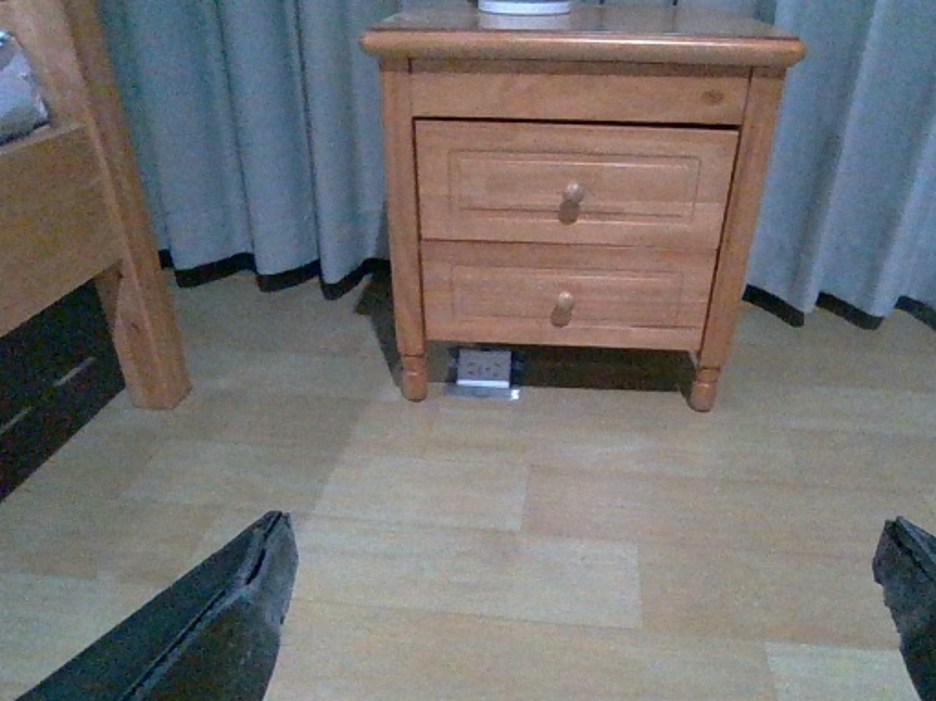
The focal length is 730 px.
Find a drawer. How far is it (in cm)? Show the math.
Position in the image: (495, 180)
Edge pixels: (418, 178), (727, 190)
Size in the image = sqrt((727 - 418)**2 + (190 - 178)**2) = 309 px
Physical size ~ 37.5 cm
Distance = focal length * physical size / size in the image = 730 * 37.5 / 309 = 88.6 cm
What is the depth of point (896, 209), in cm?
117.7
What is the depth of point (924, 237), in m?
1.27
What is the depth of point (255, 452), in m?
0.97
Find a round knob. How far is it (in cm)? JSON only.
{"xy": [565, 299], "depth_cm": 96.3}
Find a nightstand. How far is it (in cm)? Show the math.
Position in the image: (577, 156)
Edge pixels: (388, 197), (758, 212)
Size in the image = sqrt((758 - 388)**2 + (212 - 197)**2) = 370 px
Physical size ~ 44.9 cm
Distance = focal length * physical size / size in the image = 730 * 44.9 / 370 = 88.6 cm
